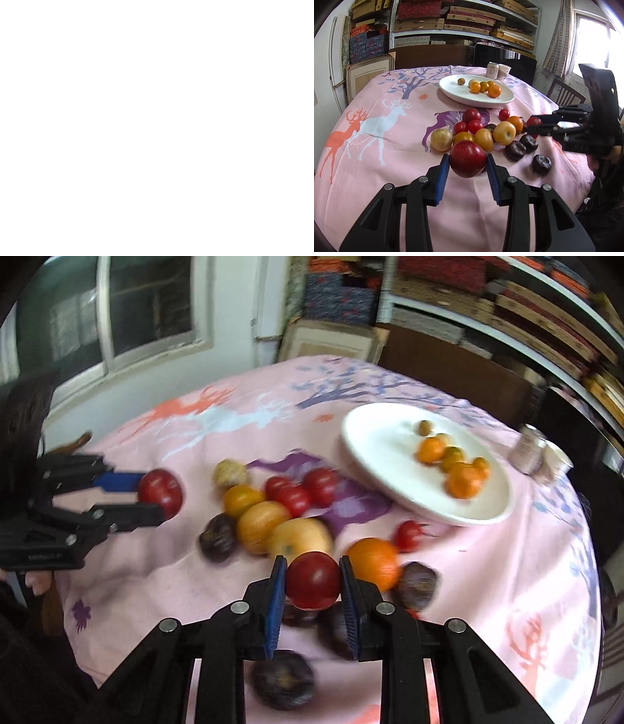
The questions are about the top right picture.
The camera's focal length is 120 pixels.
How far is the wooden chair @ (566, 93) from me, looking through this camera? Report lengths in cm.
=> 73.6 centimetres
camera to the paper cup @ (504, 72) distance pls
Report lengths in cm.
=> 57.9 centimetres
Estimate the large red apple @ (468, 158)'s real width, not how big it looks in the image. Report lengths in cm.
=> 3.8 centimetres
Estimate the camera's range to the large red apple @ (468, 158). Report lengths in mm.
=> 106 millimetres
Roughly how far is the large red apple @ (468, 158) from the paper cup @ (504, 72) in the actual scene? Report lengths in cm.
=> 61.1 centimetres
